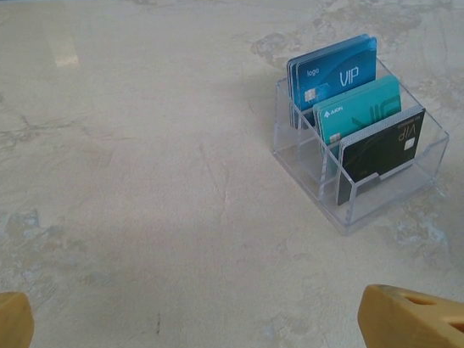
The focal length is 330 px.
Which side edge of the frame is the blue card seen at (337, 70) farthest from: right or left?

Left

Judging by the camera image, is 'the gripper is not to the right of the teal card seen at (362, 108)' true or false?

True

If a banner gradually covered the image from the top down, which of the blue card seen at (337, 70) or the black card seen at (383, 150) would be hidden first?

The blue card

